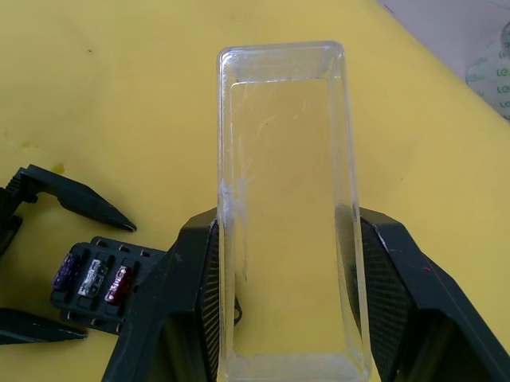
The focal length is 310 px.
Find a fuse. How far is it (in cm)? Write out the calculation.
Pixel: (119, 286)
Endpoints: (111, 303), (128, 268)
Apparent span = sqrt((128 - 111)**2 + (303 - 268)**2) = 39 px
Actual span ~ 2.0 cm
Distance from the camera = focal length * actual span / apparent span = 310 * 2.0 / 39 = 15.9 cm
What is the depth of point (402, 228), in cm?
7.4
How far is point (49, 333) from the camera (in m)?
0.17
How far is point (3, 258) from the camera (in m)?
0.19
